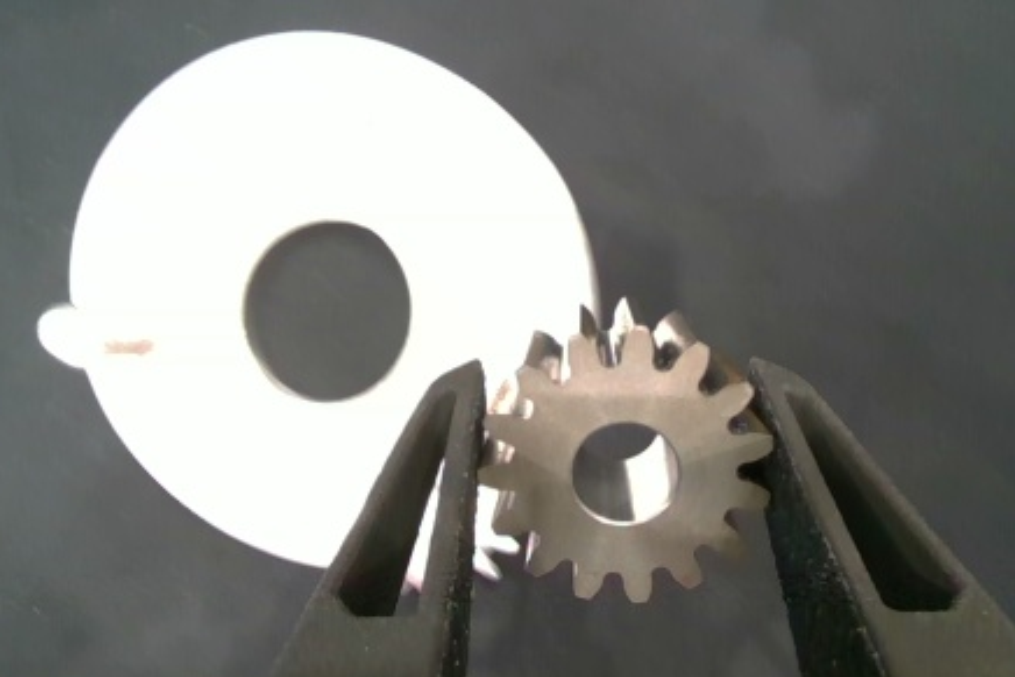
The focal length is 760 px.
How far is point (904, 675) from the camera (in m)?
0.069
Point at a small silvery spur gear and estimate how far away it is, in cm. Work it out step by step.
Pixel: (659, 398)
Edges: (573, 564), (690, 331)
Span in the image = sqrt((690 - 573)**2 + (564 - 331)**2) = 261 px
Physical span ~ 3.7 cm
Depth = focal length * physical span / span in the image = 760 * 3.7 / 261 = 10.8 cm
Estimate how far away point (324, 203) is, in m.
0.195
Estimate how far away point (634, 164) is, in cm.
19.3
